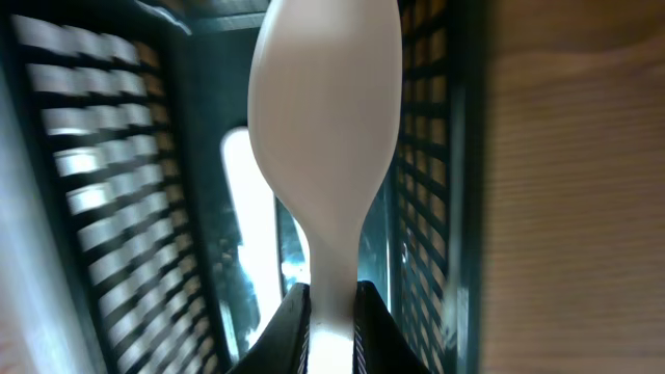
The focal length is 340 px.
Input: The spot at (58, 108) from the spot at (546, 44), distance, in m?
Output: About 0.200 meters
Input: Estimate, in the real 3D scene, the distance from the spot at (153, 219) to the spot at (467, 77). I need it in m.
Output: About 0.158 meters
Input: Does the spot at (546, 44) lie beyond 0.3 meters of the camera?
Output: No
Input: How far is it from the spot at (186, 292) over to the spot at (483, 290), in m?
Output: About 0.162 meters
